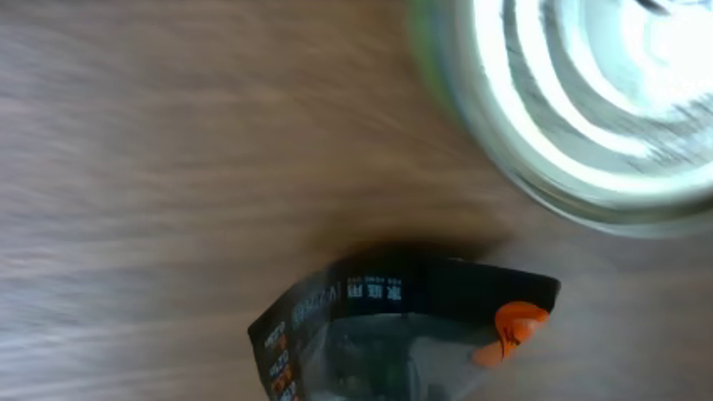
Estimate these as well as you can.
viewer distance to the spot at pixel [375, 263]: 108 millimeters.
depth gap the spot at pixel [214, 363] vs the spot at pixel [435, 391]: 47 millimeters.
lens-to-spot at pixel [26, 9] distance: 100 millimeters.
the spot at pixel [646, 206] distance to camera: 124 millimeters.
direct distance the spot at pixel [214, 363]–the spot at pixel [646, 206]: 108 millimeters.
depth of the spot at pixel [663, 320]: 137 millimeters.
